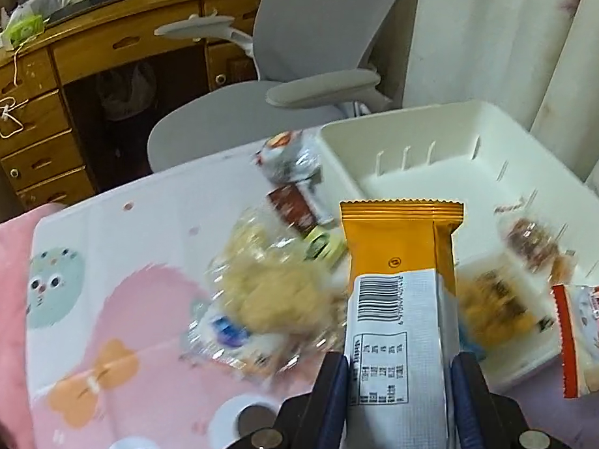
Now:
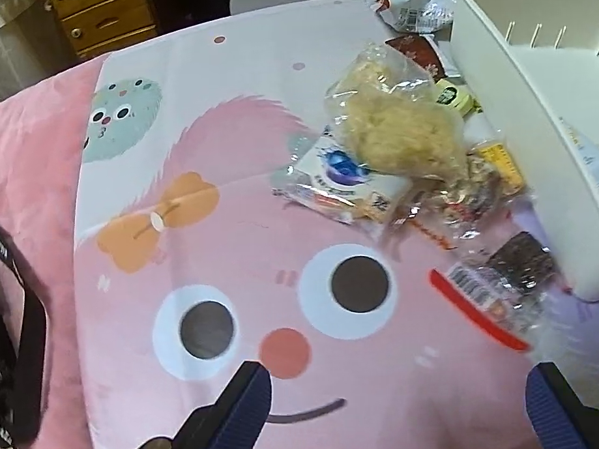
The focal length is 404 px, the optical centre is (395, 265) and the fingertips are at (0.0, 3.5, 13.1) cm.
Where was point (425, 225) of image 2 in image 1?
[306, 370]
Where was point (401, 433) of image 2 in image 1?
out of view
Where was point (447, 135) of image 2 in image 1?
[310, 291]
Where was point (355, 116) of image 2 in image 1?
[230, 289]
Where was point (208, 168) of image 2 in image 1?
[128, 335]
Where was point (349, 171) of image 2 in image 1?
[234, 334]
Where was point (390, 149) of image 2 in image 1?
[262, 314]
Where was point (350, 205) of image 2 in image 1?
[239, 364]
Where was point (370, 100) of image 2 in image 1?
[244, 269]
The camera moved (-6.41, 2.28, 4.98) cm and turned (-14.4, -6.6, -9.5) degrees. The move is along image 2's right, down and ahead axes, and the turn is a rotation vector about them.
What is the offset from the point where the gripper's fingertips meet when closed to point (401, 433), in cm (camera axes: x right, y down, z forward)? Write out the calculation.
In image 1: out of view, so can't triangulate
Depth by eye ≈ 24.6 cm
Right of the camera ≈ 0.4 cm
Down from the camera ≈ 10.9 cm
From the fingertips = (right, down, depth) - fingertips = (0.4, 10.9, 24.6) - (0.0, 3.5, 13.1) = (0.4, 7.4, 11.5) cm
If I closed now, would that point be between the fingertips? no
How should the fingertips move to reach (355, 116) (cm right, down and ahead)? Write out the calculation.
In image 1: (230, 289)
Lens distortion: too large to triangulate
Depth by eye ≈ 25.9 cm
Right of the camera ≈ -2.7 cm
Down from the camera ≈ -10.0 cm
From the fingertips = (right, down, depth) - fingertips = (-2.7, -10.0, 25.9) - (0.0, 3.5, 13.1) = (-2.7, -13.5, 12.8) cm
If I closed now, would that point be between the fingertips? no
